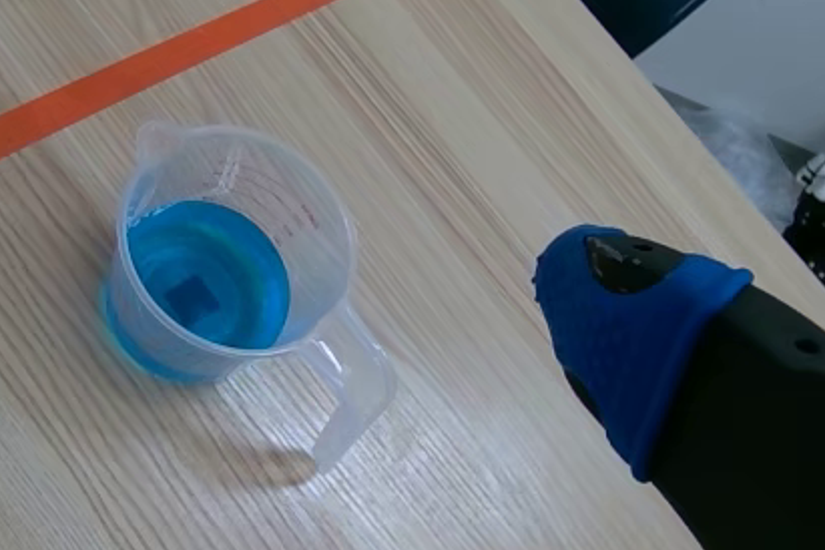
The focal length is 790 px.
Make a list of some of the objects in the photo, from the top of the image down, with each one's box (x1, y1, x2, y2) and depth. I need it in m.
- clear plastic bag: [672, 102, 801, 231], 1.682 m
- clear plastic measuring cup: [104, 122, 395, 472], 0.361 m

